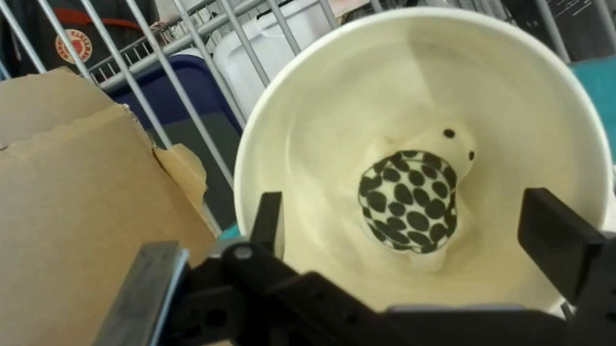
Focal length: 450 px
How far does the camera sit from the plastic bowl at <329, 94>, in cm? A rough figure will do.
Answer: Estimated at 18 cm.
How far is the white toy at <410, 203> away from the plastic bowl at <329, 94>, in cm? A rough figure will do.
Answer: I'd say 6 cm.
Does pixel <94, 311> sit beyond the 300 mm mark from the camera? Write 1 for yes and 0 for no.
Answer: 0
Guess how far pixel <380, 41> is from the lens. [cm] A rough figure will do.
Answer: I'd say 16 cm.
